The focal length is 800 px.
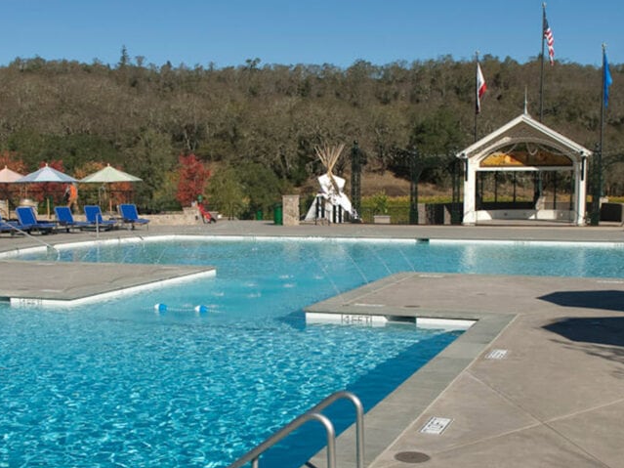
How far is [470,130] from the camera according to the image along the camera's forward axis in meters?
56.8

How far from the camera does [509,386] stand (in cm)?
709

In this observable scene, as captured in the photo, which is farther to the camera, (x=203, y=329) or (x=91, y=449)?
(x=203, y=329)

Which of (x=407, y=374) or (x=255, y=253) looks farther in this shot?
(x=255, y=253)

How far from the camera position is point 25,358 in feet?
32.1

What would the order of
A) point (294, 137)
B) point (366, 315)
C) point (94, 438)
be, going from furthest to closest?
point (294, 137) > point (366, 315) > point (94, 438)

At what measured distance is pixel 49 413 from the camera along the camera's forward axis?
764cm

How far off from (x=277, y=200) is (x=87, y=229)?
1123 cm

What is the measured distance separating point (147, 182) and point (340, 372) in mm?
32408

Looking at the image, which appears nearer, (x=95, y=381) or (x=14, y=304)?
(x=95, y=381)

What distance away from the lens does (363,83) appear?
79.6 meters

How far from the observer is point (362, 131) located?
56.5 metres

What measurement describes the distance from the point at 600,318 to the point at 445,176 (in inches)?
1738

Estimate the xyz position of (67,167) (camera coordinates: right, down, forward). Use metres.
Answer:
(-14.26, -3.86, 47.09)

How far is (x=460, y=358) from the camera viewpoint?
26.8 feet

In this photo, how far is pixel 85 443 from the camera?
270 inches

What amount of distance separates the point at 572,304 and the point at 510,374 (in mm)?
4726

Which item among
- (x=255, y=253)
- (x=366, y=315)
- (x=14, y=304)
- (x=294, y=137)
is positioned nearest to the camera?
(x=366, y=315)

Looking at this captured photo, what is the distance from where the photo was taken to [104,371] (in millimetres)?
9079

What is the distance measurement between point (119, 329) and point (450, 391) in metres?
5.99

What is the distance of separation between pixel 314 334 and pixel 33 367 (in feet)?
12.0

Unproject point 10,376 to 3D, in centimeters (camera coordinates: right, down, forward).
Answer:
(-341, 161, 894)

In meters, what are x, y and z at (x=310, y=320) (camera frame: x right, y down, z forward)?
(-0.03, 1.27, 11.64)
